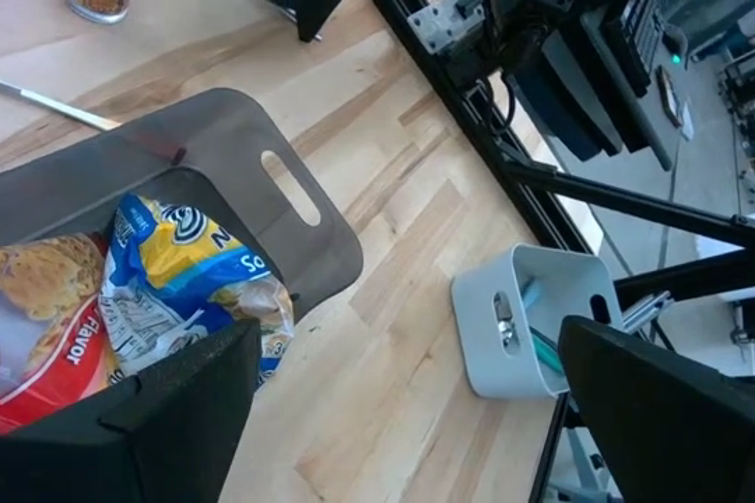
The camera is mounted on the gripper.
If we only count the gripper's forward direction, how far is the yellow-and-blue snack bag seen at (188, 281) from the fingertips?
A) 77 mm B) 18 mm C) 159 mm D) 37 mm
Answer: A
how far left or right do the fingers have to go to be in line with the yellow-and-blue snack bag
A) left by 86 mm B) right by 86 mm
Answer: A
